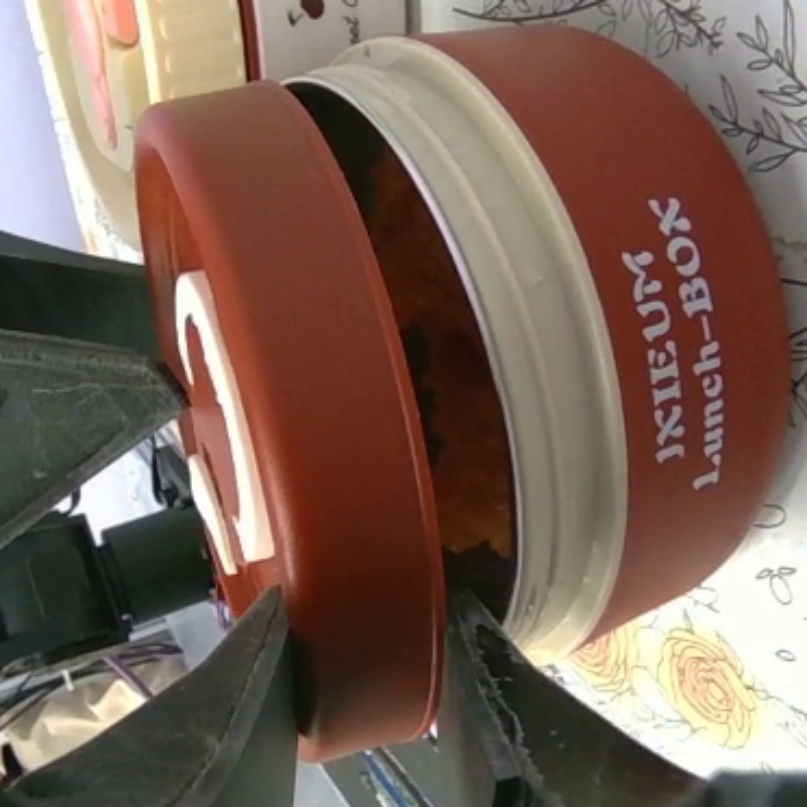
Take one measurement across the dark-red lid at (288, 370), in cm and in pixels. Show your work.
True size ≈ 9.5 cm
Opposite edges: (221, 97), (380, 745)
Apparent size = √((380 − 221)² + (745 − 97)²) = 667 px
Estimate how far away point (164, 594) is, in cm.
55.9
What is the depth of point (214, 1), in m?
0.194
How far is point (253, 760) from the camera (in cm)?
8.9
